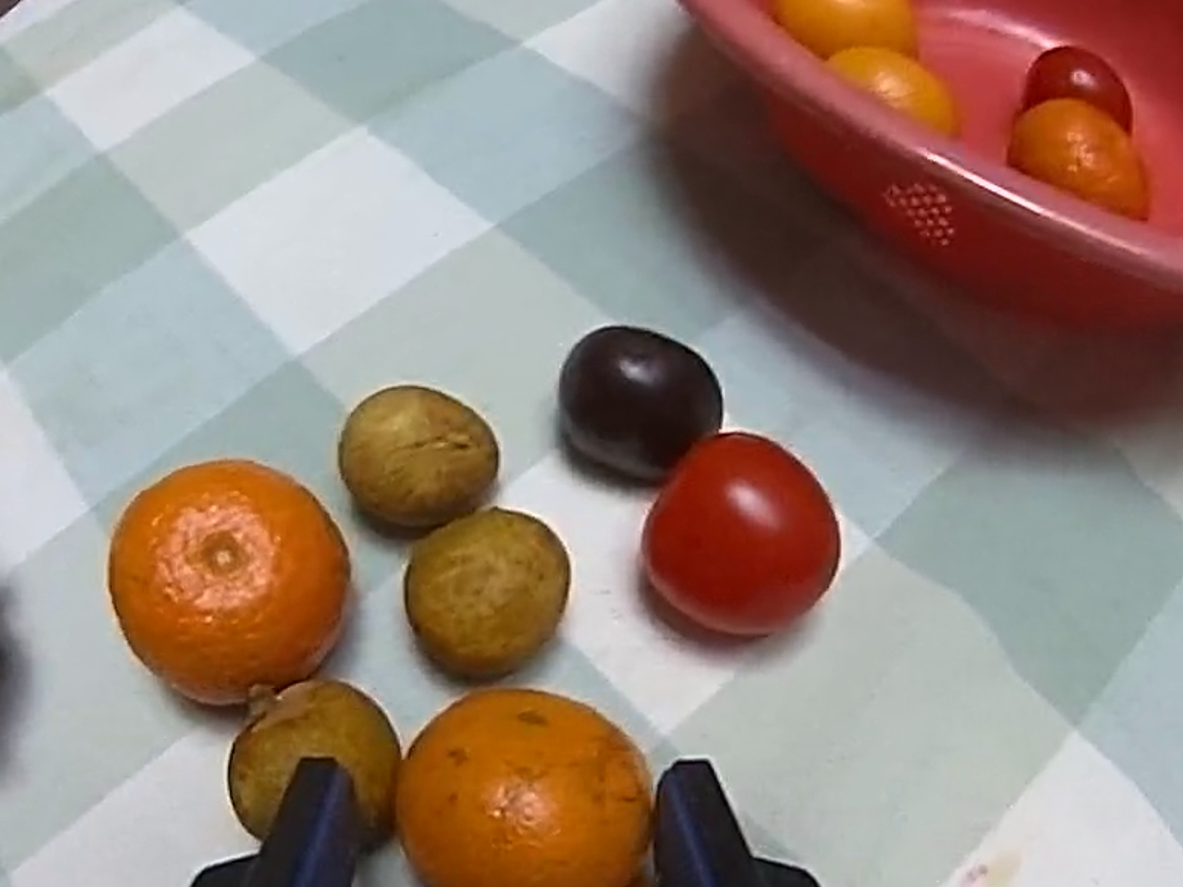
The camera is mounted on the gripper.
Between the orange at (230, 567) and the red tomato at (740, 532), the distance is 0.077 m.
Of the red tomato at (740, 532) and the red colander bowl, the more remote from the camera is the red colander bowl.
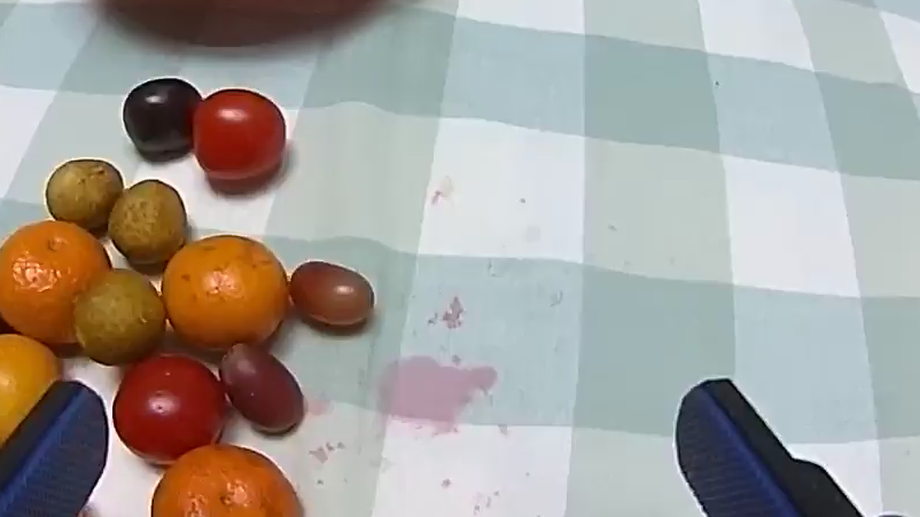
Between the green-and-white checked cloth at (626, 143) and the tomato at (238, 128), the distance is 0.137 m.
